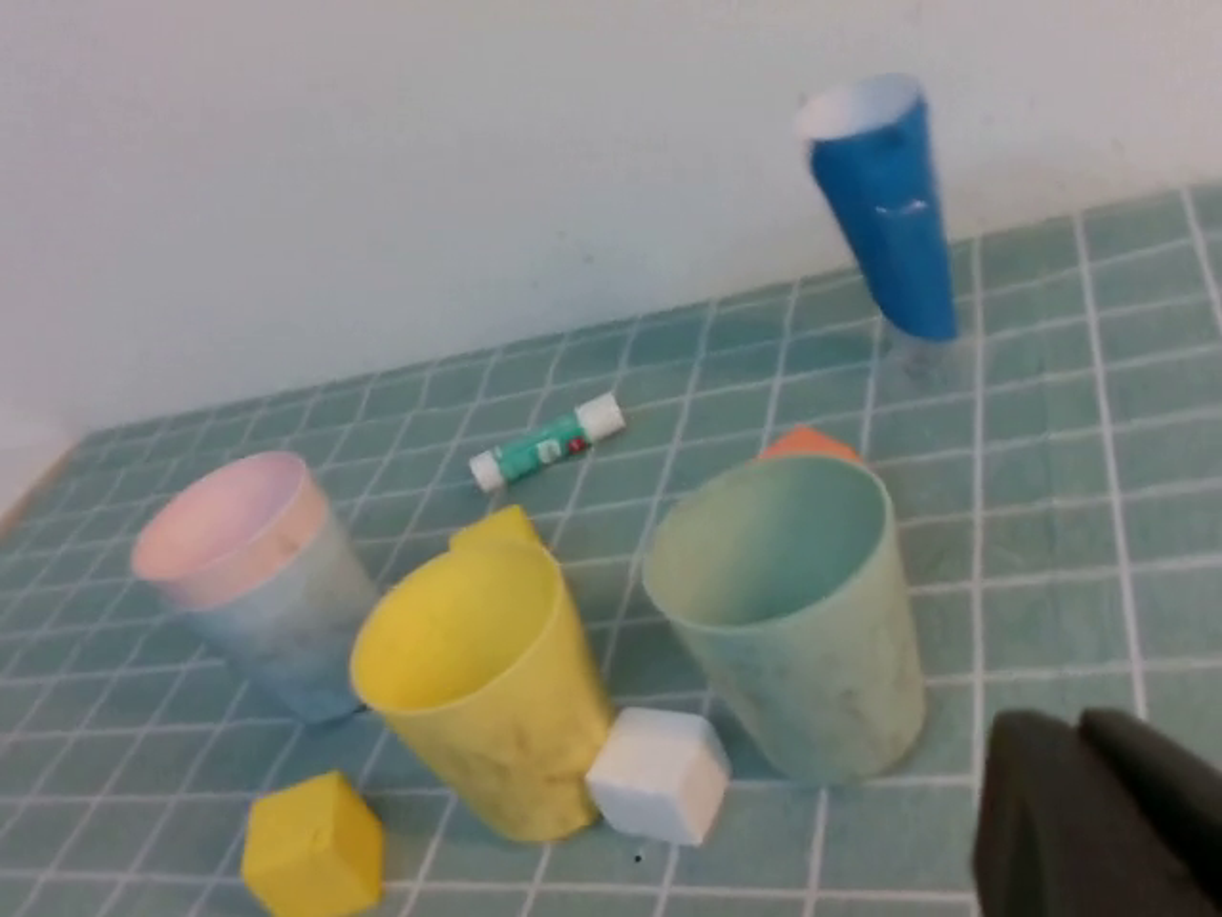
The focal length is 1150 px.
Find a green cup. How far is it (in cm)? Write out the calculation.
Pixel: (774, 572)
Edges: (753, 463), (810, 780)
Span in pixels = sqrt((810 - 753)**2 + (780 - 463)**2) = 322 px
True span ~ 10.5 cm
Distance from the camera = focal length * true span / span in pixels = 1150 * 10.5 / 322 = 37.5 cm
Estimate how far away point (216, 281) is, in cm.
76.5
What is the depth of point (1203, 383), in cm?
45.6
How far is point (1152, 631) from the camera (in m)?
0.38
